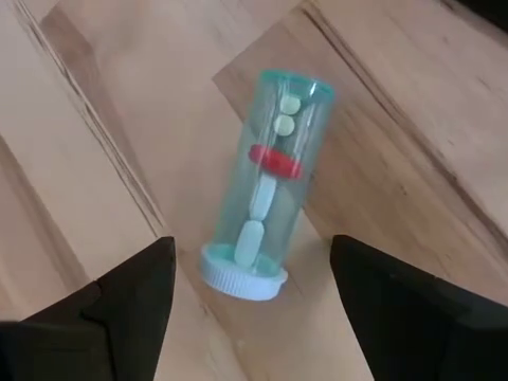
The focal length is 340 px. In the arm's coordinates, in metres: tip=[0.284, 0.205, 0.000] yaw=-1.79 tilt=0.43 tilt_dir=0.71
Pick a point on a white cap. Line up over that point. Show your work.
White cap: at (245, 277)
Going straight down, the gripper lands at: (260, 248)
Offset right in the image ≈ -0.001 m
Offset up in the image ≈ -0.005 m
Image right, in the arm's axes = (cos(yaw), sin(yaw)) = (cos(-1.79), sin(-1.79)) = (-0.217, -0.976)
Image up, in the arm's axes = (-sin(yaw), cos(yaw)) = (0.976, -0.217)
Move = offset right × image right + offset up × image up = -0.001 × (-0.217, -0.976) + (-0.005) × (0.976, -0.217) = (-0.005, 0.002) m
New position = tip + move = (0.284, 0.205) + (-0.005, 0.002) = (0.279, 0.207) m
Length of the move = √((-0.005)² + 0.002²) = 0.005 m
Lined up before moving (within 0.02 m)? 0.005 < 0.02, so yes
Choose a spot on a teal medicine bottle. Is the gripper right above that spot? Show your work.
Teal medicine bottle: at (270, 191)
Going straight down, the gripper lands at: (260, 248)
Offset right in the image ≈ 0.004 m
Offset up in the image ≈ 0.018 m
Image right, in the arm's axes = (cos(yaw), sin(yaw)) = (cos(-1.79), sin(-1.79)) = (-0.217, -0.976)
Image up, in the arm's axes = (-sin(yaw), cos(yaw)) = (0.976, -0.217)
Move = offset right × image right + offset up × image up = 0.004 × (-0.217, -0.976) + 0.018 × (0.976, -0.217) = (0.017, -0.008) m
New position = tip + move = (0.284, 0.205) + (0.017, -0.008) = (0.301, 0.197) m
Length of the move = √(0.017² + (-0.008)²) = 0.019 m
Lined up (within 0.02 m)? 0.019 < 0.02, so yes
